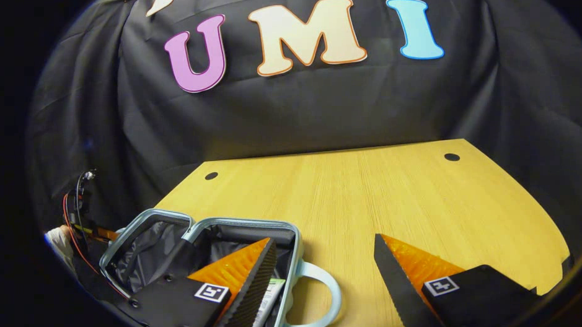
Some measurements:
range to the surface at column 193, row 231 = 14.0 inches
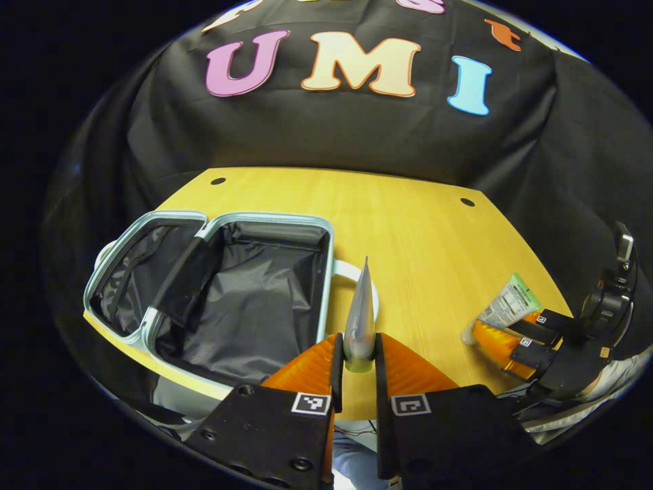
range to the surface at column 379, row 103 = 19.8 inches
